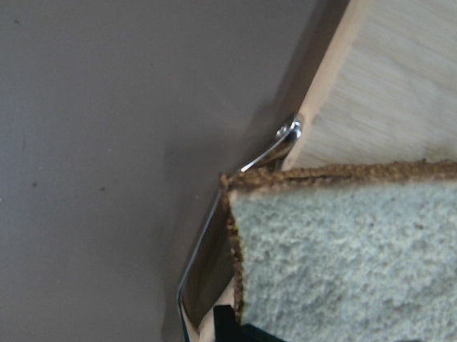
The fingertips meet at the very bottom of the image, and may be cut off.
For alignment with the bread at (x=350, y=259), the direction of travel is right.
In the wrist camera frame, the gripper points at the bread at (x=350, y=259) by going up.
